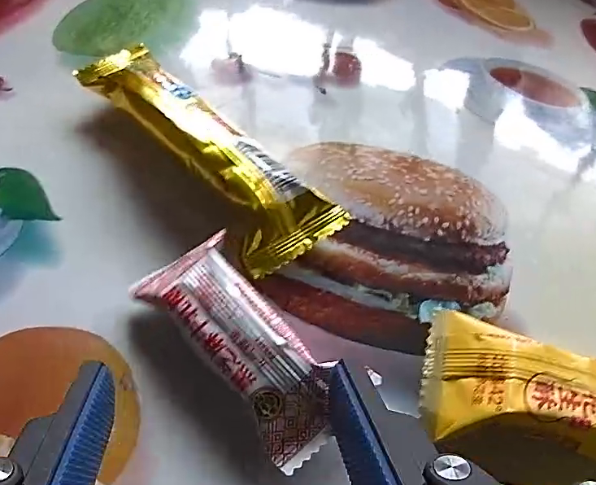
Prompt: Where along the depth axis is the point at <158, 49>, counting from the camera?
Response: It's 9.1 in away.

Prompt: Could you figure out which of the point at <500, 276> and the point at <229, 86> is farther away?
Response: The farther one is the point at <229, 86>.

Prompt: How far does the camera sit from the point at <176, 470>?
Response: The camera is 4.9 in from the point at <176, 470>.

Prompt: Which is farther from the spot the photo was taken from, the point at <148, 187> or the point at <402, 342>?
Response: The point at <148, 187> is the farther one.

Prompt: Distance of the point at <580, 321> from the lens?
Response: Roughly 6.1 in.

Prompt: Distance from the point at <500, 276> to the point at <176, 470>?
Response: Somewhere around 4.8 in.

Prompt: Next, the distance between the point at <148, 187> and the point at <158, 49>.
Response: Around 3.7 in.

